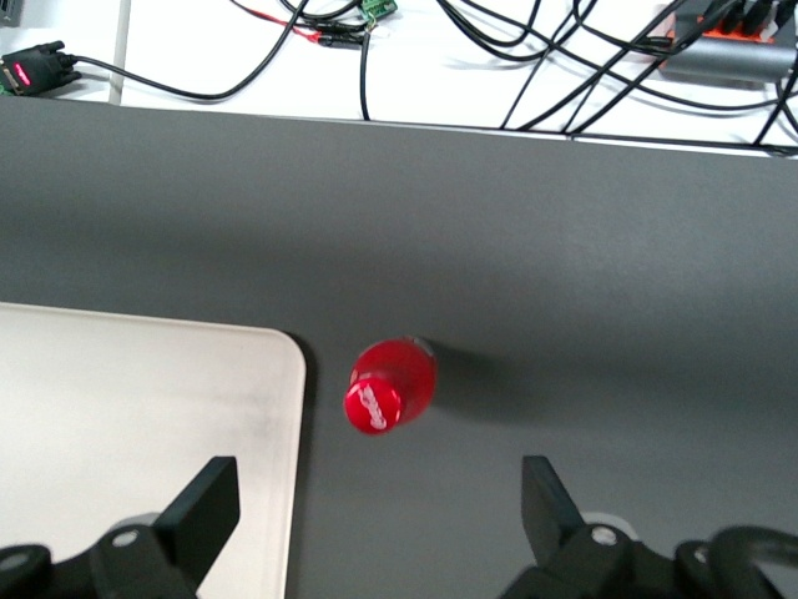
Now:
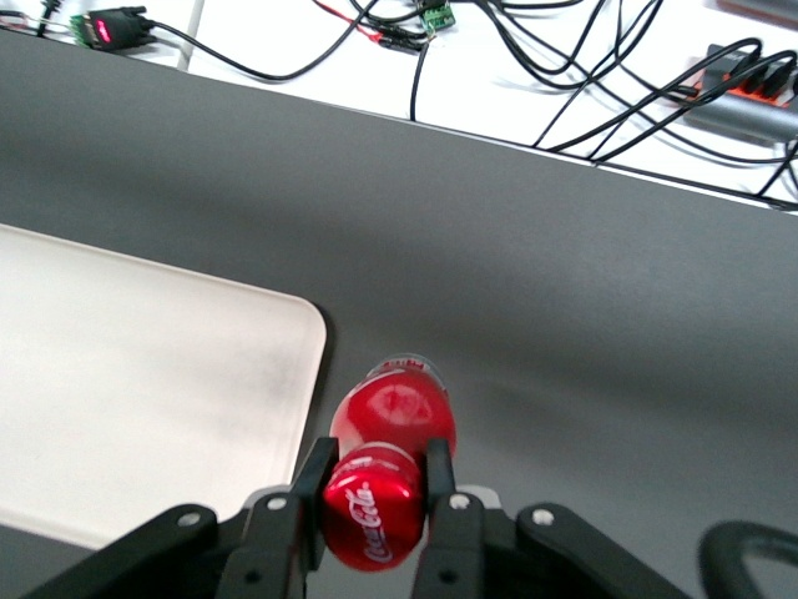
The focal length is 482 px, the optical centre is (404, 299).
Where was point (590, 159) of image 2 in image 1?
[564, 132]
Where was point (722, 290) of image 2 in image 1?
[730, 253]
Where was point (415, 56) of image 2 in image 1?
[358, 50]
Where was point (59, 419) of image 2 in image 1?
[34, 497]
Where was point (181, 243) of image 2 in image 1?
[138, 289]
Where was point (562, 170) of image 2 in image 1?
[537, 148]
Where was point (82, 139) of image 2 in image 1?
[18, 192]
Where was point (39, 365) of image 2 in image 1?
[5, 441]
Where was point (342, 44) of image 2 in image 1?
[279, 50]
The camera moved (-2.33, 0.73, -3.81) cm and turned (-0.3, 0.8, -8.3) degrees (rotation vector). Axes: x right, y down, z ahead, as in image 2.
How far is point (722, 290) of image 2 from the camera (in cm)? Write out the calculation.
Match in image 1: (730, 253)
Lens distortion: small
Corrected for the turn = (730, 253) rotated by (0.3, -0.8, 8.3) degrees = (724, 298)
Disparity in y = 298 - 290 = 8 px, too small to triangulate
Depth by eye ~ 43.0 cm
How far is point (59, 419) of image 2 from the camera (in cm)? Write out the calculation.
Match in image 1: (34, 497)
Lens distortion: small
Corrected for the turn = (34, 497) rotated by (0.3, -0.8, 8.3) degrees = (-1, 440)
Disparity in x = -1 - 59 = -60 px
Pixels from centre = -1 - 404 = -405 px
Depth = (focal length * move right - pixels from centre * move ahead) / disparity = (482 * (-2.33) - (-405) * (-3.81)) / (-60) = (-1123.06 - 1543.05) / (-60) = -2666.11 / (-60) = 44.4 cm
